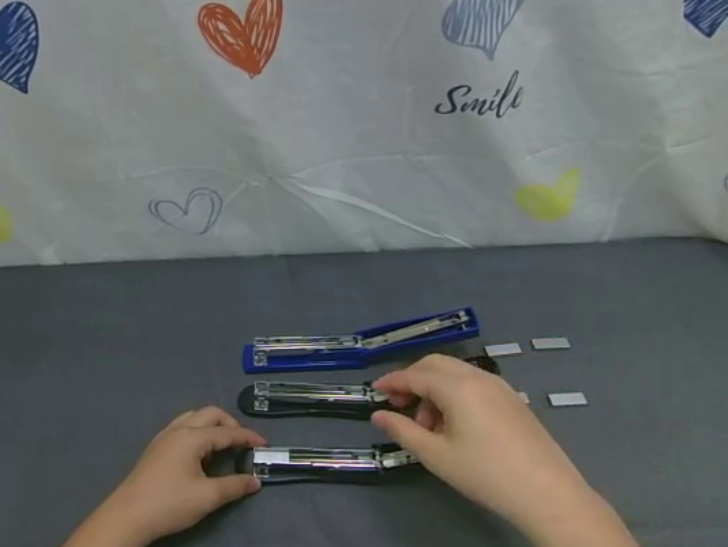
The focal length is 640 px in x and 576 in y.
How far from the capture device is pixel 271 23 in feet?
1.67

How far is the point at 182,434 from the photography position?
511 mm

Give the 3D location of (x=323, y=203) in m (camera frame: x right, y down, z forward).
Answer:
(-0.044, -0.081, 0.676)

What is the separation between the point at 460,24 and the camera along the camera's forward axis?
0.52 m

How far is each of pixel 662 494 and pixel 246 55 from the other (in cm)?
51.7

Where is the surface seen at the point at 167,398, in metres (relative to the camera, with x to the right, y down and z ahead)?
(-0.188, 0.134, 0.604)

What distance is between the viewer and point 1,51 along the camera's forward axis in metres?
0.45

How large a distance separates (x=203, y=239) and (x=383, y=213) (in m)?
0.20

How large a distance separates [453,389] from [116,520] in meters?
0.26

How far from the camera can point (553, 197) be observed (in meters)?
0.72

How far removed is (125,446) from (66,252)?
26.8cm

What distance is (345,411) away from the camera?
24.16 inches

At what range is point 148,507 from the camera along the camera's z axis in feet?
1.53

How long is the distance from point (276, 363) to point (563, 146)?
370 millimetres

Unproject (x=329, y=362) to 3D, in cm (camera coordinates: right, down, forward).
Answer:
(-3.5, 9.4, 62.4)

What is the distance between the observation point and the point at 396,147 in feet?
2.10

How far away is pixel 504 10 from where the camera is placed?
0.54 metres

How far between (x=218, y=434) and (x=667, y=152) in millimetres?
514
